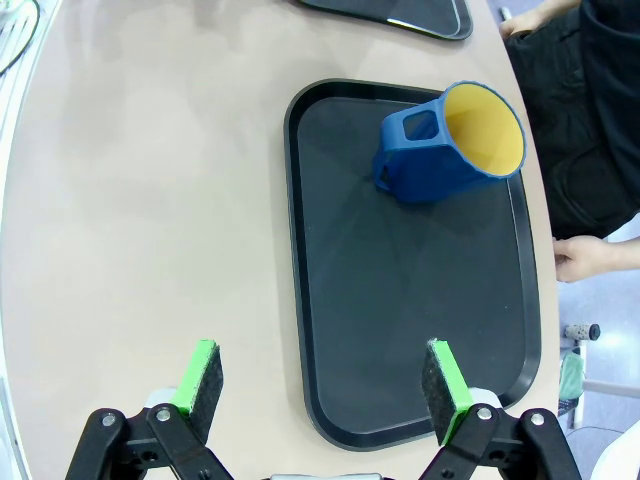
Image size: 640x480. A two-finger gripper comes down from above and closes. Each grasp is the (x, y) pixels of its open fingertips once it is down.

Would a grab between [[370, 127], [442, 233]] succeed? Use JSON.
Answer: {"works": false, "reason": "slips"}

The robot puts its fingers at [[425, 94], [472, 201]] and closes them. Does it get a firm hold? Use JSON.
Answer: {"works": true}

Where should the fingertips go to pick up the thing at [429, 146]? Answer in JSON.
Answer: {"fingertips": [[420, 102], [485, 198]]}

